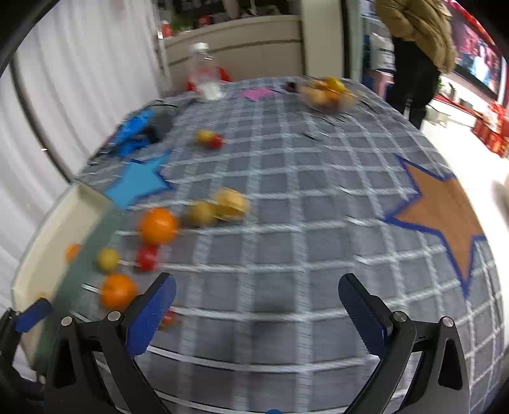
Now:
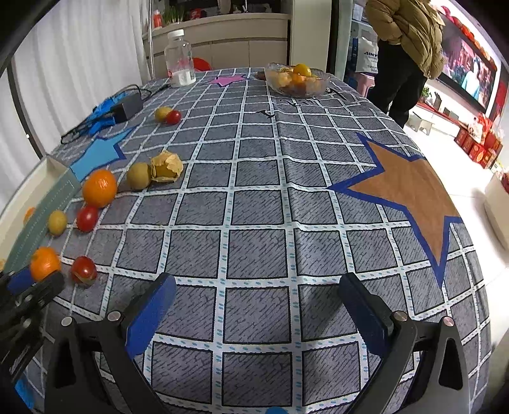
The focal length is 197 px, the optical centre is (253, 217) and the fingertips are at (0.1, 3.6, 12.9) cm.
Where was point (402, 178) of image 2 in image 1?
[437, 202]
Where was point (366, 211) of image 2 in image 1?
[410, 239]
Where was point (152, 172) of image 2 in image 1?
[216, 210]
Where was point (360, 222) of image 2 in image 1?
[406, 250]
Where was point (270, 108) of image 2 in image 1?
[310, 128]
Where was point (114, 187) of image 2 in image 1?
[173, 224]
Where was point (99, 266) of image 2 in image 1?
[174, 307]
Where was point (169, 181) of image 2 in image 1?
[236, 219]
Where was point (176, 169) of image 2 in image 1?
[242, 208]
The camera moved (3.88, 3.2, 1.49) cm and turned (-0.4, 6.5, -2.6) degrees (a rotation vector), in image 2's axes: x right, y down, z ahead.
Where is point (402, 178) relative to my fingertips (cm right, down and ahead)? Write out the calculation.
In image 1: (437, 202)
Lens distortion: too large to triangulate
Depth ≈ 16.8 cm
Right of the camera ≈ 16.4 cm
Down from the camera ≈ -4.3 cm
From the fingertips = (right, down, depth) - fingertips = (16.4, -4.3, 16.8) - (0.1, 3.6, 12.9) = (16.3, -7.9, 3.9) cm
Between the fingers? no
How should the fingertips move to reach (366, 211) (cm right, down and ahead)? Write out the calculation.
In image 1: (410, 239)
Lens distortion: too large to triangulate
Depth ≈ 14.7 cm
Right of the camera ≈ 9.6 cm
Down from the camera ≈ -0.5 cm
From the fingertips = (right, down, depth) - fingertips = (9.6, -0.5, 14.7) - (0.1, 3.6, 12.9) = (9.5, -4.1, 1.8) cm
Between the fingers? no
